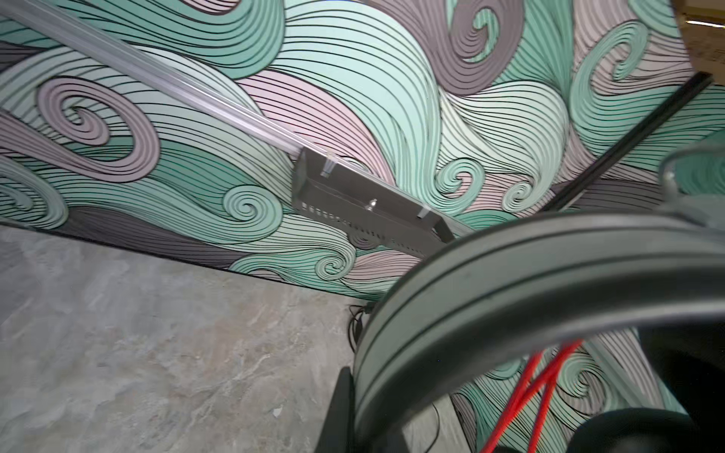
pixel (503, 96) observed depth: 54 centimetres
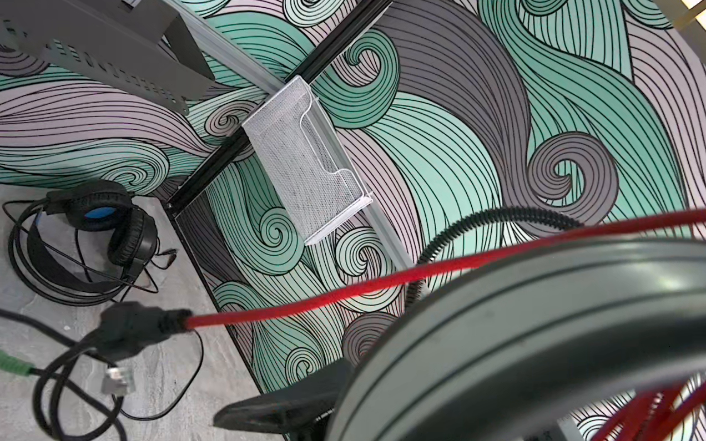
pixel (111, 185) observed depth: 64 centimetres
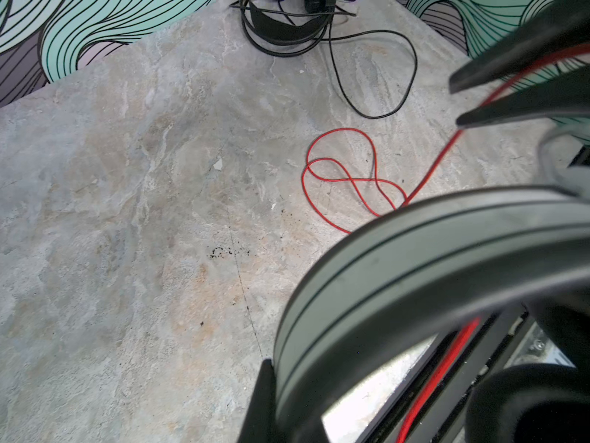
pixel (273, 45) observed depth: 51 centimetres
